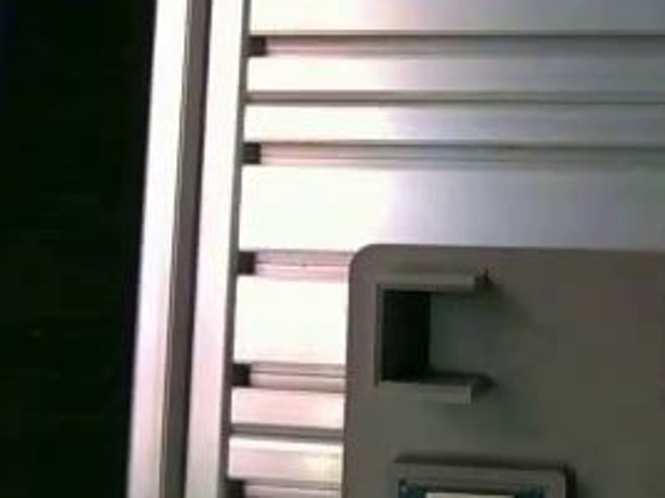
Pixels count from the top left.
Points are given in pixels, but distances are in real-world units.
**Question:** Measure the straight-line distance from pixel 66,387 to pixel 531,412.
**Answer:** I'd say 0.99 metres.

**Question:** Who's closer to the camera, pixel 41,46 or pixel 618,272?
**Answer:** Pixel 618,272 is closer to the camera.

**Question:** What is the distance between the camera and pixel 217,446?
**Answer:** Maybe 0.36 metres.

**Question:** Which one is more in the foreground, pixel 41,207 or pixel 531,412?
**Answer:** Pixel 531,412 is nearer.

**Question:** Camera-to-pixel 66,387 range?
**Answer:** Close to 1.24 metres.

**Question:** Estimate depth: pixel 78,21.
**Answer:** Depth: 1.23 metres.

